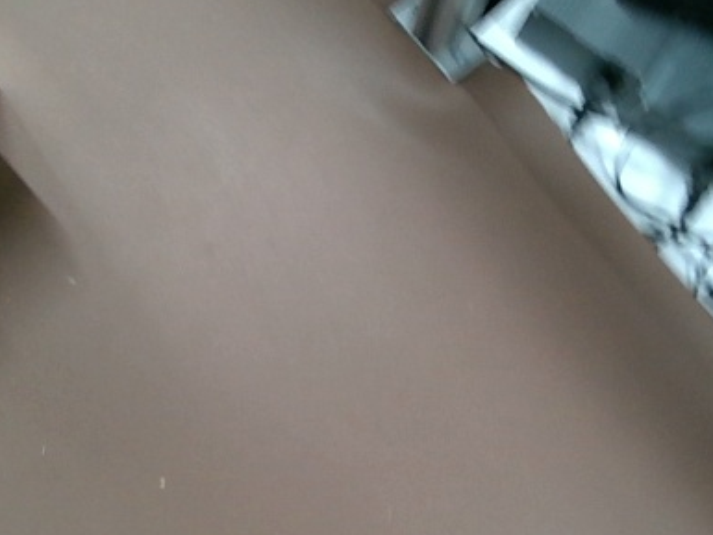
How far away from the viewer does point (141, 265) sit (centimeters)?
61.2
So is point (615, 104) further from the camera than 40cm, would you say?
yes
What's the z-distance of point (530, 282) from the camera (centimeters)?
62.9
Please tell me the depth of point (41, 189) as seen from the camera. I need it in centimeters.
61.8
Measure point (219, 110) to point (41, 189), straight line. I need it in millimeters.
168
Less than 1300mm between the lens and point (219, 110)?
yes
